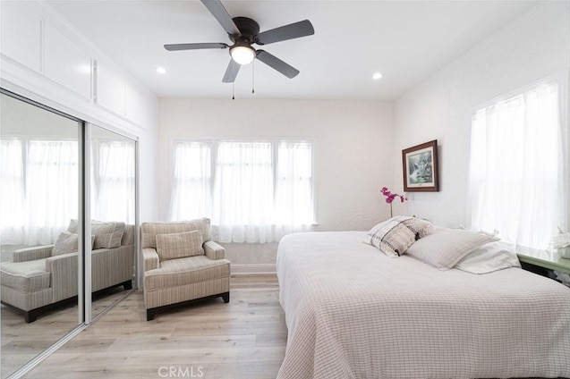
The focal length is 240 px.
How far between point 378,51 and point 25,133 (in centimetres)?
308

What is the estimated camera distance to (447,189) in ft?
8.81

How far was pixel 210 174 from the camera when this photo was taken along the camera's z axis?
12.1ft

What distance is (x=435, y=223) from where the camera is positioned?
289 cm

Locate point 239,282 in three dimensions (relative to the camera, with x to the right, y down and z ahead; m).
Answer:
(-0.65, 1.33, 3.39)

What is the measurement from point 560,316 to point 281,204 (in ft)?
9.66

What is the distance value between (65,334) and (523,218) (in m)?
3.97

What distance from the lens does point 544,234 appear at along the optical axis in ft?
5.70

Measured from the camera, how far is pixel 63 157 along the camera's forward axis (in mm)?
2046

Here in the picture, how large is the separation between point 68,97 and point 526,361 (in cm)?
363

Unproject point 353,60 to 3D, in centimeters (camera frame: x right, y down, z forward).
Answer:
(75, -141, 258)

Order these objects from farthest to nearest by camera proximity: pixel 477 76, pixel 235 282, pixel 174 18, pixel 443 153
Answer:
pixel 235 282, pixel 443 153, pixel 477 76, pixel 174 18

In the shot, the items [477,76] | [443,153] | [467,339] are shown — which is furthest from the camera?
[443,153]

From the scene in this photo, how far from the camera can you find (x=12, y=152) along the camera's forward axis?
63.8 inches

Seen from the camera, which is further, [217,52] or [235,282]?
[235,282]

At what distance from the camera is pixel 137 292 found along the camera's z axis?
304cm

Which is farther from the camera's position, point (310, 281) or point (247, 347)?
point (247, 347)

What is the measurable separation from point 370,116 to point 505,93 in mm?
1925

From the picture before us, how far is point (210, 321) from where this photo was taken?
237cm

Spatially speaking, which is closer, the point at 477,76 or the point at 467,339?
the point at 467,339

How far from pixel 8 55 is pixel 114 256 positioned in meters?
2.02

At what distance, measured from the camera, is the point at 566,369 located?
1.24 metres

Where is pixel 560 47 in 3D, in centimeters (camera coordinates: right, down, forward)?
(193, -99, 165)
